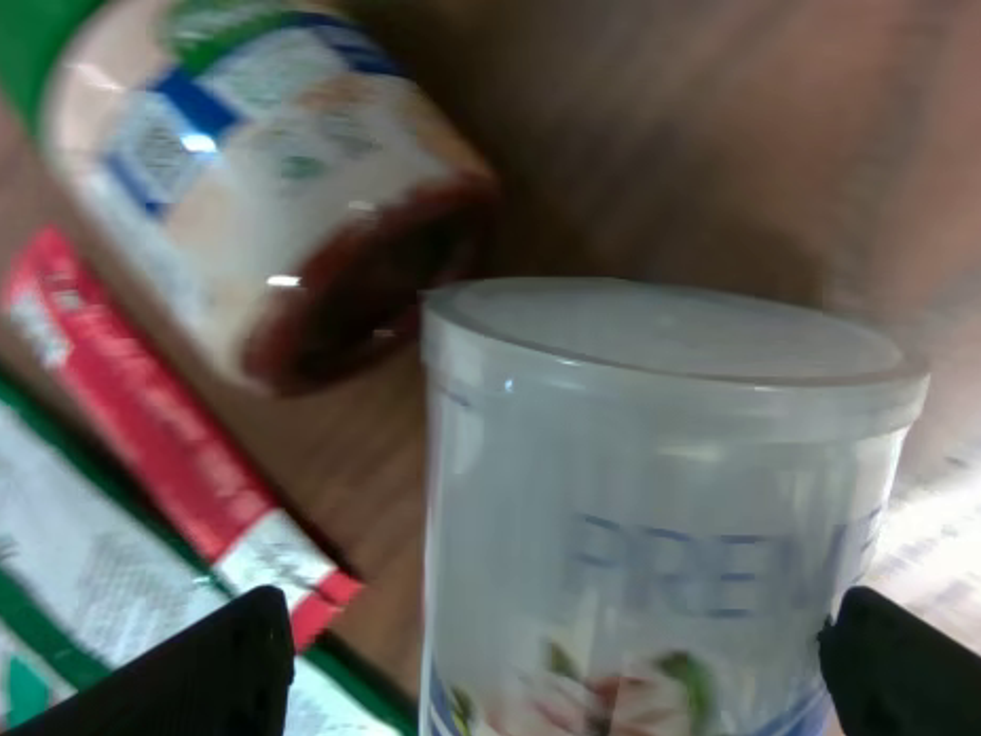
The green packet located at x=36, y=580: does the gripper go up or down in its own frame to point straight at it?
down
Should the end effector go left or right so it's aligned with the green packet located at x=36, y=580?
left
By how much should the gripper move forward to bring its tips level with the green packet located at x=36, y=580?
0.11 metres
